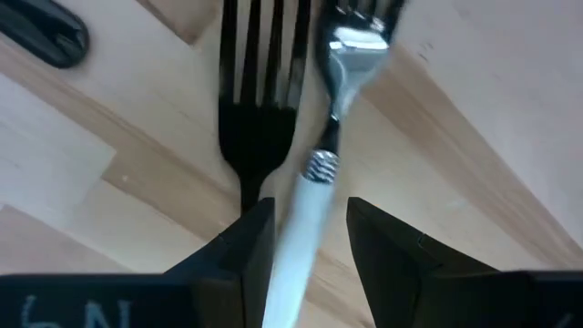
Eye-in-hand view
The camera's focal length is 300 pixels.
From where the picture was taken, the pale-handled fork @ (x=310, y=210) is about 4.3 inches away.
To line the gripper up with the black fork @ (x=255, y=137), it needs to move 0.9 inches left.
In my own camera frame, to point at the black fork @ (x=255, y=137) I have to go up.
